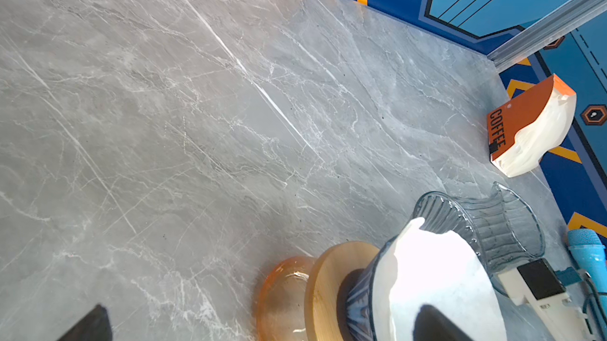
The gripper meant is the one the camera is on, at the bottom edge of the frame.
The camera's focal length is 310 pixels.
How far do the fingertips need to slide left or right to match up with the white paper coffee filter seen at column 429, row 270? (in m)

0.099 metres right

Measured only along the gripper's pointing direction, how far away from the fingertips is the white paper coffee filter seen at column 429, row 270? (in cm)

7.2 centimetres

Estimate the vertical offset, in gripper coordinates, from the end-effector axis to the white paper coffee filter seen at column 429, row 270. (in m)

0.057 metres down

